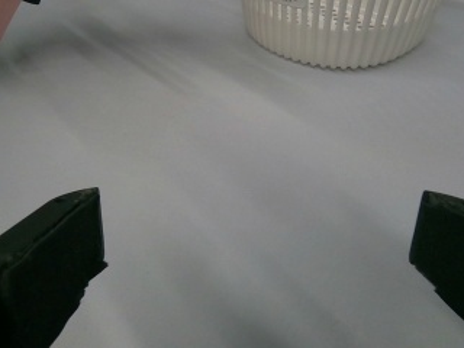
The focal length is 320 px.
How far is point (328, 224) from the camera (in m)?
0.16
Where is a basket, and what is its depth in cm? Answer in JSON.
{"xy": [345, 34], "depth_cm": 20.5}
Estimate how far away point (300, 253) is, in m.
0.15
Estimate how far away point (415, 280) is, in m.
0.13
